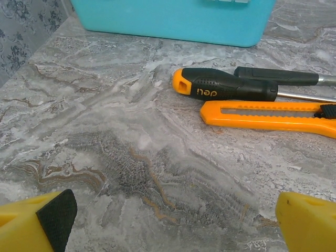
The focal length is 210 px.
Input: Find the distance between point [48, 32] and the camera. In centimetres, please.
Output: Approx. 37.9 centimetres
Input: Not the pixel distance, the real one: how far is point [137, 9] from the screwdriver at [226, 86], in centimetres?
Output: Approx. 15.1 centimetres
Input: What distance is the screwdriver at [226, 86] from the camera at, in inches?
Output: Approx. 7.5 inches
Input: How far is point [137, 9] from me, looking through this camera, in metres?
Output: Approx. 0.248 metres
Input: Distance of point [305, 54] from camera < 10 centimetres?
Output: No
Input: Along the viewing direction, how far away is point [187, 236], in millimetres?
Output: Approx. 136 millimetres
